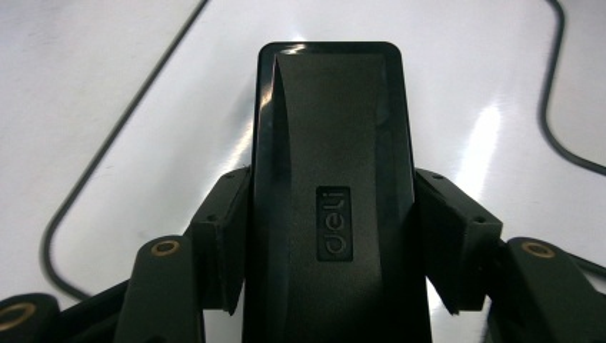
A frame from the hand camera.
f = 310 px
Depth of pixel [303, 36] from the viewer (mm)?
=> 144 mm
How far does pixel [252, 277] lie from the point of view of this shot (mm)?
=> 74 mm
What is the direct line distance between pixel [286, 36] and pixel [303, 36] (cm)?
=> 0.8 cm
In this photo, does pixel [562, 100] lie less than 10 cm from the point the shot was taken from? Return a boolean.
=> False
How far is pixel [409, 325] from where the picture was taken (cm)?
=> 7.0 cm
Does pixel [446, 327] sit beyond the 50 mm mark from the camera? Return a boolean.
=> True
